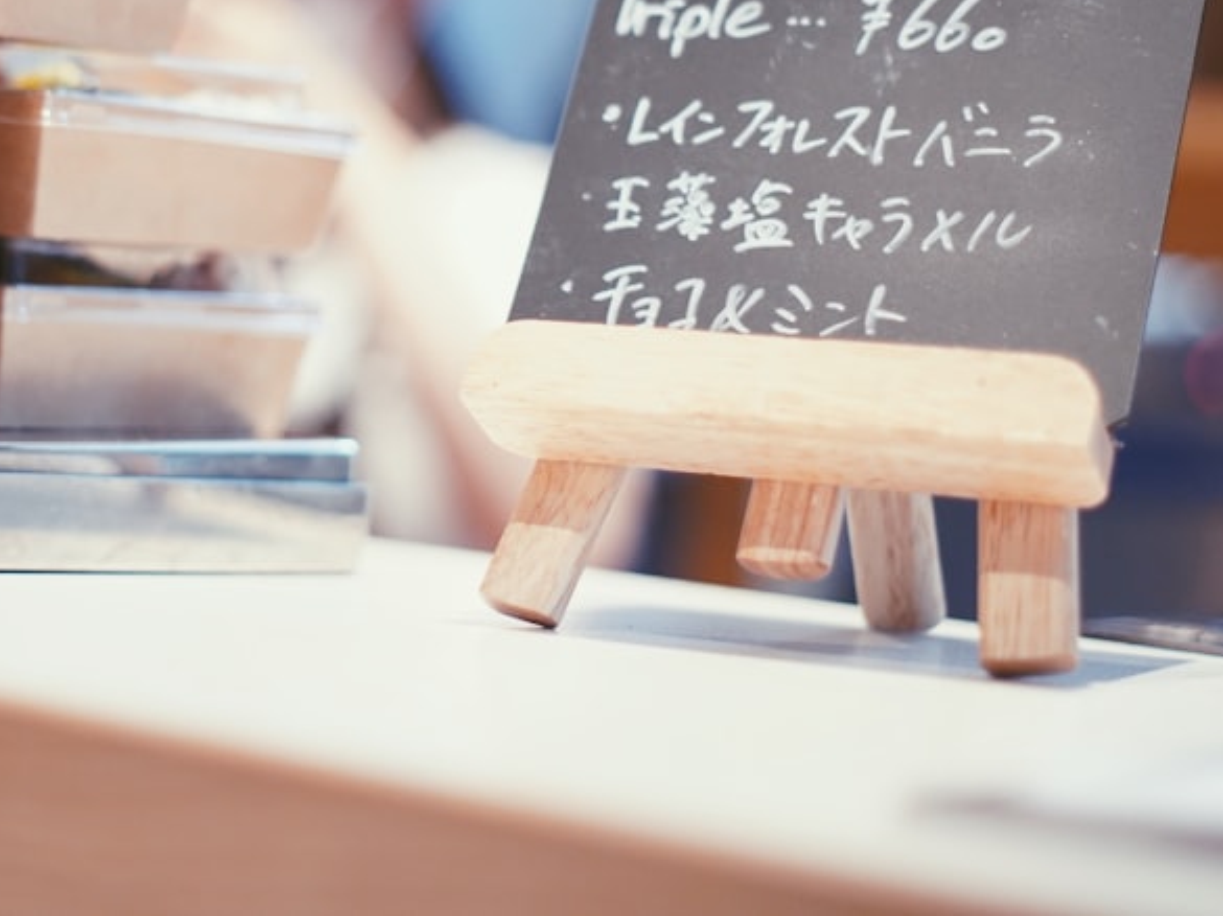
How far does the wooden easel stand extend at its longest (cm)? Use a full sentence. Judging from the image, the wooden easel stand is about 11.7 centimeters long.
narrower than 3 centimeters, the easel leg near (x=1027, y=588)? Yes
